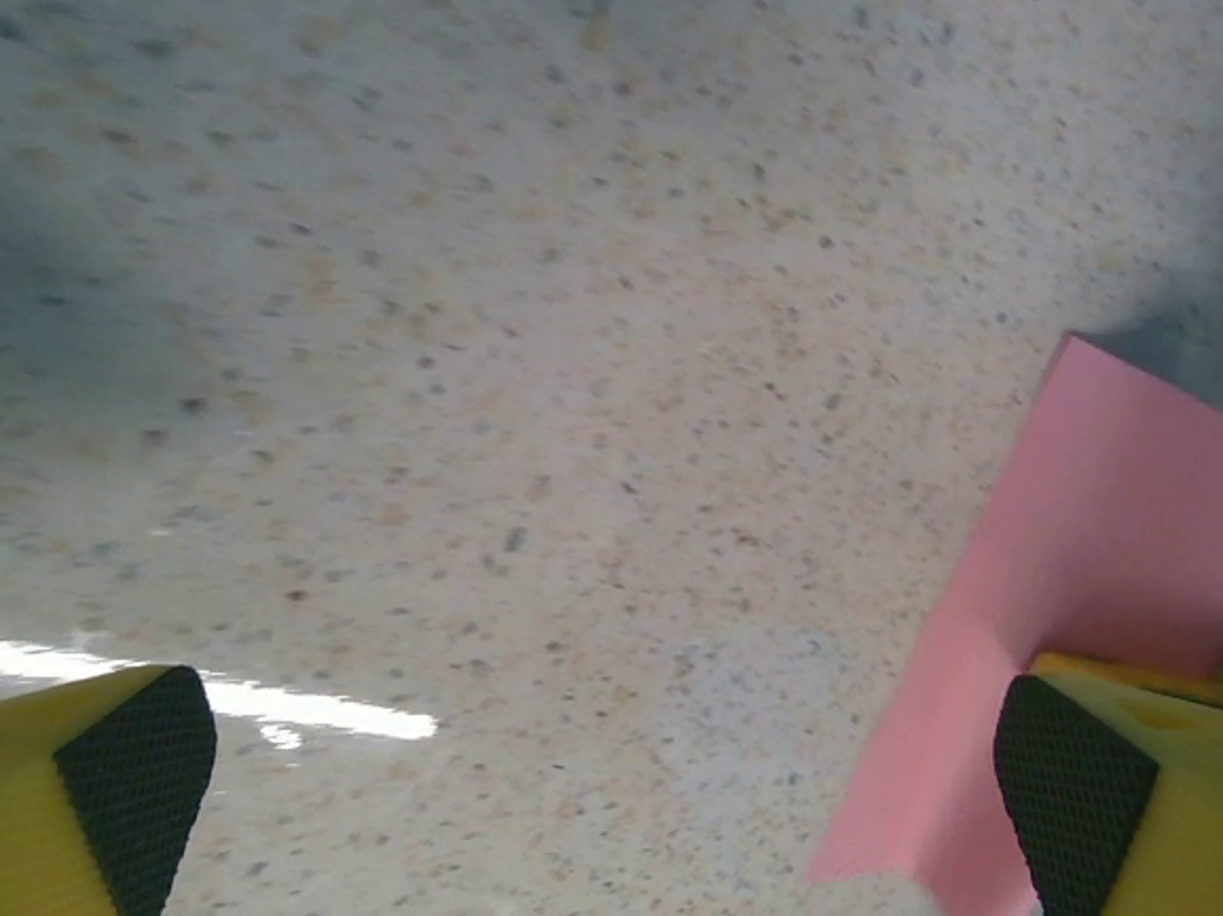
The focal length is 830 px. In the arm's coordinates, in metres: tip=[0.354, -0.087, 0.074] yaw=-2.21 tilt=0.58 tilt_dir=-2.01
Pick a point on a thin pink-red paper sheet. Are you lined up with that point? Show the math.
Thin pink-red paper sheet: at (1120, 544)
Going straight down, the gripper lands at: (403, 492)
Offset right in the image ≈ 0.211 m
Offset up in the image ≈ -0.063 m
Image right, in the arm's axes = (cos(yaw), sin(yaw)) = (cos(-2.21), sin(-2.21)) = (-0.597, -0.803)
Image up, in the arm's axes = (-sin(yaw), cos(yaw)) = (0.803, -0.597)
Move = offset right · image right + offset up · image up = 0.211 · (-0.597, -0.803) + (-0.063) · (0.803, -0.597) = (-0.177, -0.132) m
Target = tip + move = (0.354, -0.087) + (-0.177, -0.132) = (0.177, -0.219) m
Length of the move = √((-0.177)² + (-0.132)²) = 0.221 m
Lined up (within 0.02 m)? 0.221 ≥ 0.02, so no
